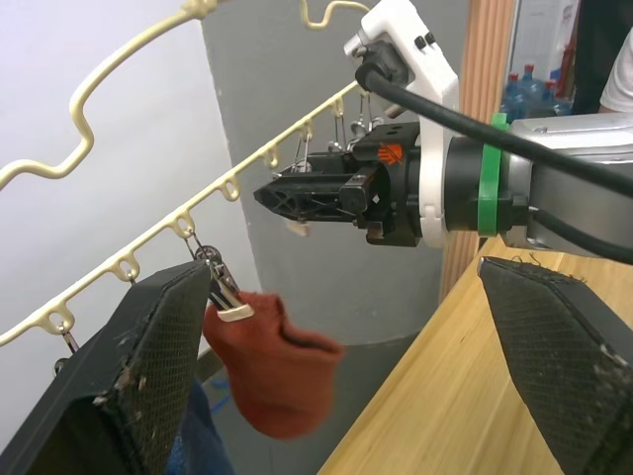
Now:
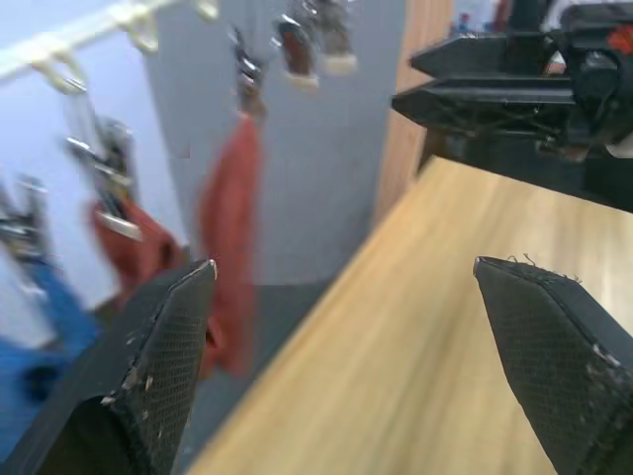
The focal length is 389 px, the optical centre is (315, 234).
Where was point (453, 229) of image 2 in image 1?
hidden
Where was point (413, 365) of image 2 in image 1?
[488, 441]
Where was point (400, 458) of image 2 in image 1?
out of view
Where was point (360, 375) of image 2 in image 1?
[434, 449]
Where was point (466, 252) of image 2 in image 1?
hidden
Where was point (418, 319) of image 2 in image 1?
[492, 393]
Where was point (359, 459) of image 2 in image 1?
out of view
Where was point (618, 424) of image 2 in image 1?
on the gripper
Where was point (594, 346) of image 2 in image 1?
on the gripper
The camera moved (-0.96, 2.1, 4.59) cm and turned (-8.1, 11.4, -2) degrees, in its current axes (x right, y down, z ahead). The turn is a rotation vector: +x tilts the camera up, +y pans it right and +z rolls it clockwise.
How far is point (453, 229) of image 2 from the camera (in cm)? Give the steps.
In image 1: hidden, so can't triangulate
Estimated depth ≈ 44.9 cm
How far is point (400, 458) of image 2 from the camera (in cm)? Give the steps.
In image 1: out of view, so can't triangulate
Estimated depth ≈ 25.9 cm
